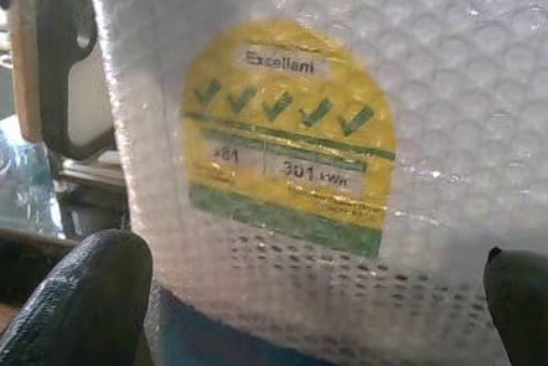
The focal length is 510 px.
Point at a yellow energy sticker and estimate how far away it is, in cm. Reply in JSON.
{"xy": [289, 133], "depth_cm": 17.5}
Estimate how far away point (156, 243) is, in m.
0.24
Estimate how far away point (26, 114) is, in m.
0.38
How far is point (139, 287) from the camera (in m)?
0.09
